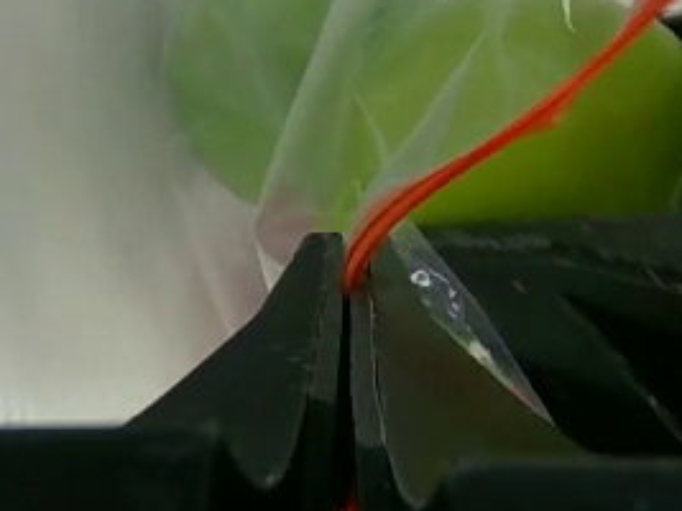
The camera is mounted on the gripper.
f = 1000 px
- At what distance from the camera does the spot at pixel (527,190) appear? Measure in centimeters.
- It's roughly 15.7 centimeters from the lens.
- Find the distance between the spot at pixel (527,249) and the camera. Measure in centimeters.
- 13.9 centimeters or so.
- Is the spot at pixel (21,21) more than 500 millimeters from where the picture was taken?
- no
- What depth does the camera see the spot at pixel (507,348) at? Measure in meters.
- I'd say 0.148 meters.
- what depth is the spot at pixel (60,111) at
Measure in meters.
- Estimated at 0.270 meters.
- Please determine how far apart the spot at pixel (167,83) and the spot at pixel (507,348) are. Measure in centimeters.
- Somewhere around 17.4 centimeters.
